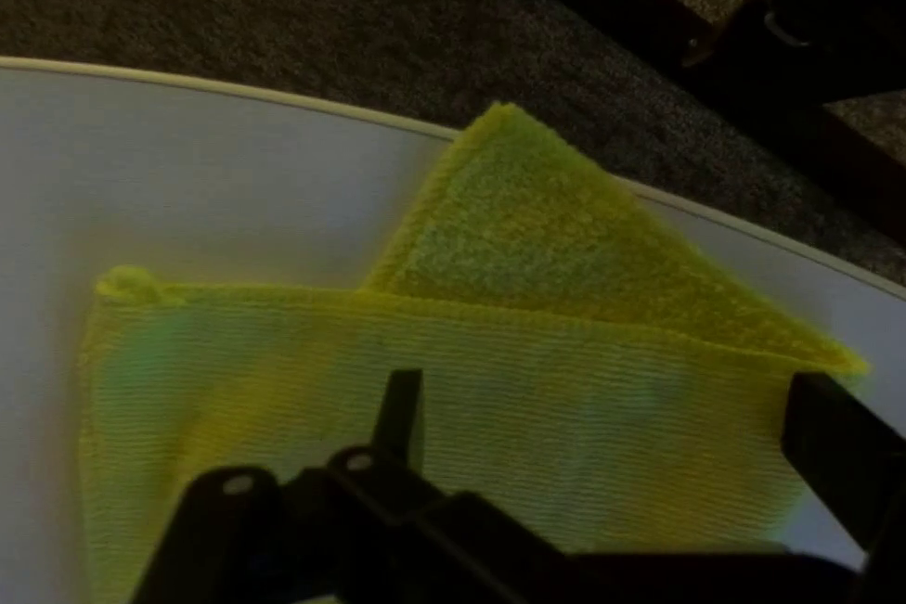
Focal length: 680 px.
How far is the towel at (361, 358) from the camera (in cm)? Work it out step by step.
Actual size ≈ 18.3 cm
Opposite edges: (85, 396), (769, 303)
Apparent size = sqrt((769 - 85)^2 + (396 - 303)^2) = 690 px
Distance from the camera = focal length * actual size / apparent size = 680 * 18.3 / 690 = 18.0 cm
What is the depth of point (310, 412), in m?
0.181
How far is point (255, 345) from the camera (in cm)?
18.2
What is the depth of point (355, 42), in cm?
89.2
